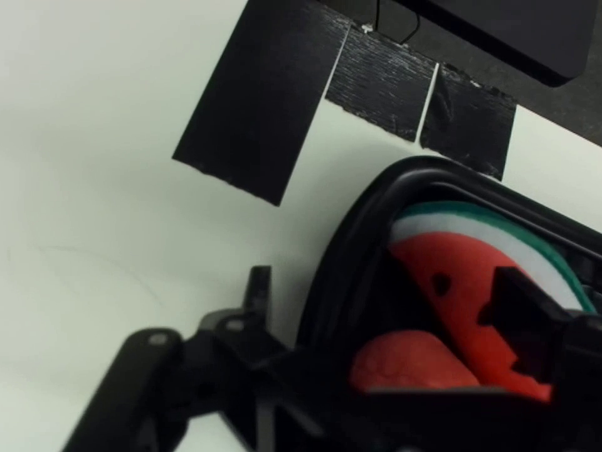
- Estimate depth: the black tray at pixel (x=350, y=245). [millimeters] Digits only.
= 178
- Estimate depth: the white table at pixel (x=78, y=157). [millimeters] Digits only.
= 179
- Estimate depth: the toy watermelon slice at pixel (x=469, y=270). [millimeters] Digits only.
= 170
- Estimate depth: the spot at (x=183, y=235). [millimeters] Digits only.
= 185
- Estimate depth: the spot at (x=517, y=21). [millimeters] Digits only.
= 322
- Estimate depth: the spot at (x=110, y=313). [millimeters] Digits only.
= 172
